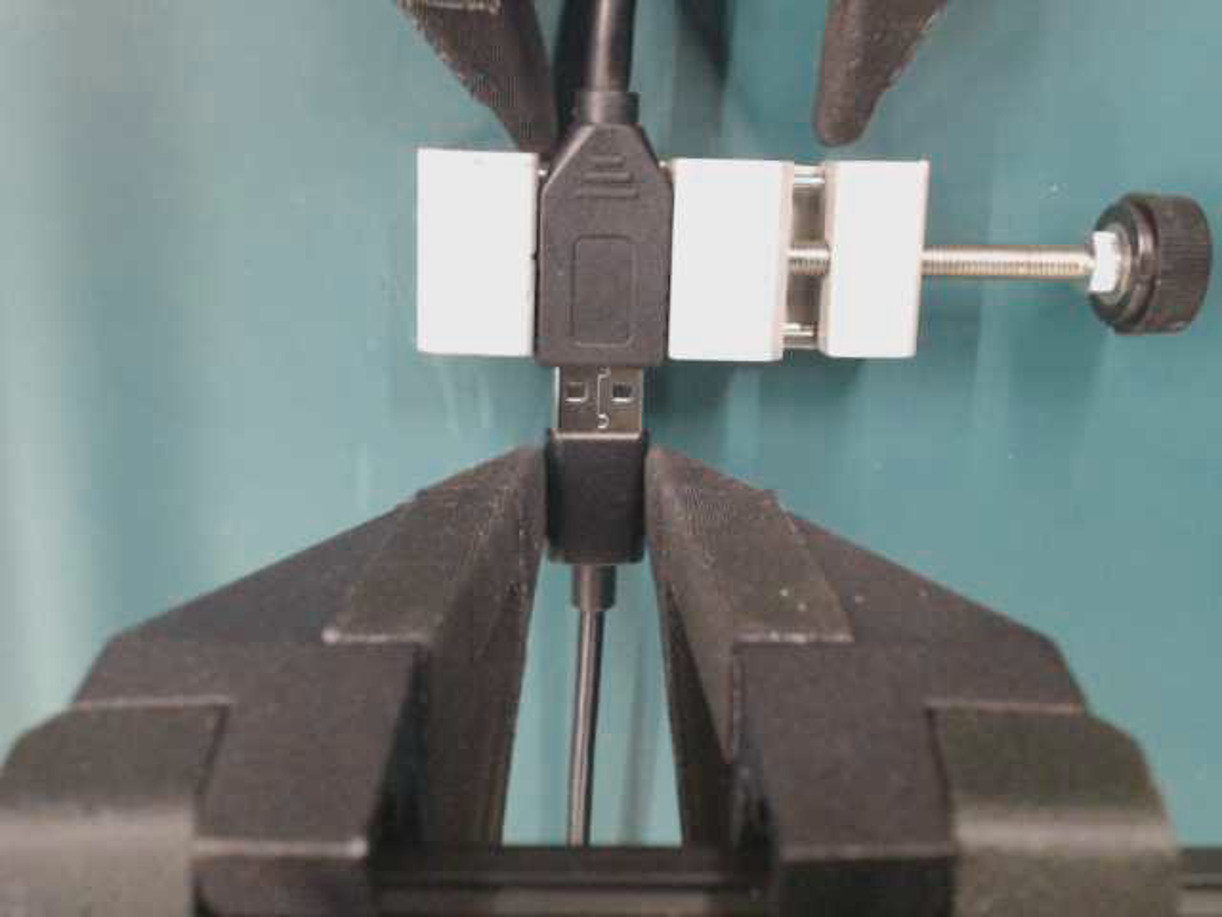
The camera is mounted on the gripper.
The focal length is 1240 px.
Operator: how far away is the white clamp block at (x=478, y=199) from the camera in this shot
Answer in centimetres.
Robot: 16.8 centimetres.
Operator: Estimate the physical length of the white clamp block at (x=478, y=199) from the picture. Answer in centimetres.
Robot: 2.8 centimetres.
